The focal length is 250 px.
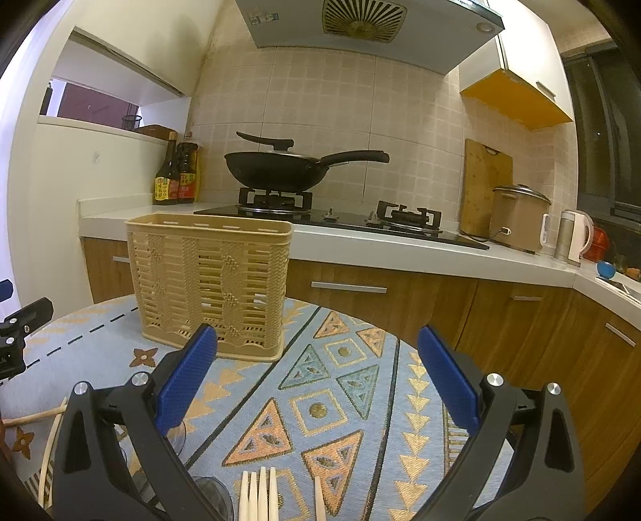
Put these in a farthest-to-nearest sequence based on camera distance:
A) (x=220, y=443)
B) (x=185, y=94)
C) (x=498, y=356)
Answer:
(x=185, y=94) > (x=498, y=356) > (x=220, y=443)

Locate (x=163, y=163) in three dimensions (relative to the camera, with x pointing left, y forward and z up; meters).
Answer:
(0.566, 0.713, 0.354)

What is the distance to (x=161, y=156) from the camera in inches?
29.65

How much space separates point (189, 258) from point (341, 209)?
33.39 inches

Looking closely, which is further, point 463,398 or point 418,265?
point 418,265

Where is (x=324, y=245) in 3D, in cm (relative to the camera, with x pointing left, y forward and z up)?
(-1.0, 42.9, 2.7)

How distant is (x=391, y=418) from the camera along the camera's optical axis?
192 millimetres

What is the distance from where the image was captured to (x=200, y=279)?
22.2 cm

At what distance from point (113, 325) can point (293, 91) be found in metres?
1.039

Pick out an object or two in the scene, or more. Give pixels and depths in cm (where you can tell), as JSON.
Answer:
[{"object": "dark glass", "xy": [212, 497]}, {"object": "kitchen counter", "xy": [401, 248], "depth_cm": 43.1}, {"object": "rice cooker", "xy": [518, 216], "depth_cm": 68.0}, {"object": "black wok", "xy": [280, 168], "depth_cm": 59.0}, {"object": "cutting board", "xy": [487, 188], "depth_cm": 93.4}, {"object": "kettle", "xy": [574, 237]}]

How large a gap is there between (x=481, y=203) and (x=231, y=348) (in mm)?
1164

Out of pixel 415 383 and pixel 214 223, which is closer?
pixel 415 383

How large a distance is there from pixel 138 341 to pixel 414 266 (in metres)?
0.463

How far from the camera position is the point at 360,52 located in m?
0.804

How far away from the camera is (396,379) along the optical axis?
0.811 ft

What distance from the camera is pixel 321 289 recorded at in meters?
0.460

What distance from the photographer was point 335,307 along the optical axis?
1.550ft

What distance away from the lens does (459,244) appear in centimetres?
53.0
